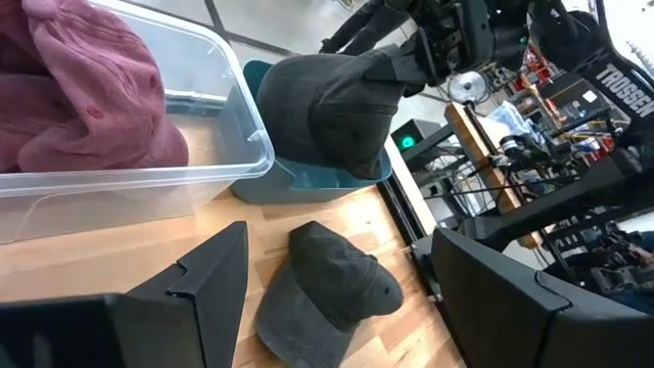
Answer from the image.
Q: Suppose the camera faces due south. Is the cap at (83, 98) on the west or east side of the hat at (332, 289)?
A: east
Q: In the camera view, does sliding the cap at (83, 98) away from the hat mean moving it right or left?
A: left
